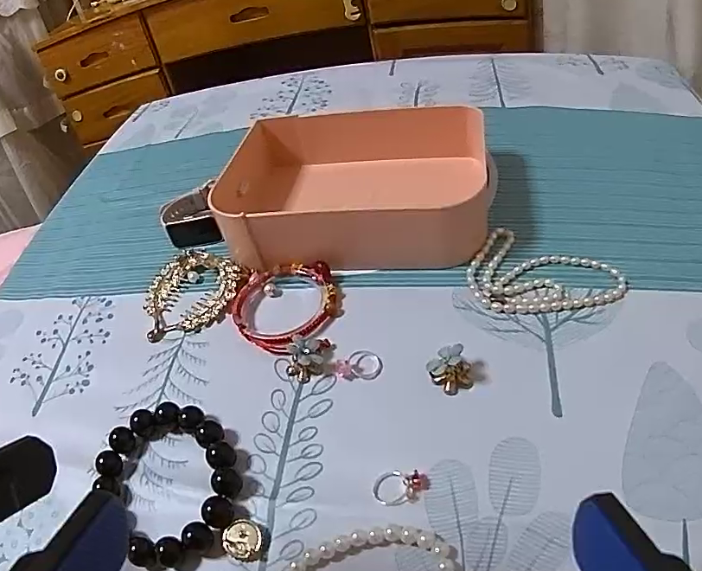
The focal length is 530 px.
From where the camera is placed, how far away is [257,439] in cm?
25.2

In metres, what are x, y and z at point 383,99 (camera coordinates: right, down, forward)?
(0.031, -0.181, 0.494)

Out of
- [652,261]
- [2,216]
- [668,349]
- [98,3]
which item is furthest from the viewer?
[2,216]

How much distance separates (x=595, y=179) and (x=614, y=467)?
0.224 m

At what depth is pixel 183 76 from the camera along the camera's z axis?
1146 mm

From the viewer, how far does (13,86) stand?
1138mm

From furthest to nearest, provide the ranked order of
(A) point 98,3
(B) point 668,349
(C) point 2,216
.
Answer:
(C) point 2,216
(A) point 98,3
(B) point 668,349

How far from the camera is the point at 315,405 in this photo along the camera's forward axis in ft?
0.857

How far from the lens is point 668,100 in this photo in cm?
42.5

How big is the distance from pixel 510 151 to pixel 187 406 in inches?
11.75

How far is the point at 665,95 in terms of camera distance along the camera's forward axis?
0.433 meters

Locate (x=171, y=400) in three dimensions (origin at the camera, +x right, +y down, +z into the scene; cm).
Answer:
(-10.1, 6.4, 28.1)

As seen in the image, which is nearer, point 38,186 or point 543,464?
point 543,464

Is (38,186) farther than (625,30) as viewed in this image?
Yes

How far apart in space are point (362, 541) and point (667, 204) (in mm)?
297

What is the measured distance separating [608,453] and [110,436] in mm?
252

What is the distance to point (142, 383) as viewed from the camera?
29.4 centimetres

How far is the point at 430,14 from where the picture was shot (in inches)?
38.92

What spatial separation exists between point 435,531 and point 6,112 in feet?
4.733

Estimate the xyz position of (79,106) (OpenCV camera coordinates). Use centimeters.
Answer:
(-70.4, -48.4, 120.0)

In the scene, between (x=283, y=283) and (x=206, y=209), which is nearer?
(x=283, y=283)

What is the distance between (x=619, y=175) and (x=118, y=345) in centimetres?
37.2

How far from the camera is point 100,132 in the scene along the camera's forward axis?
1.256 meters
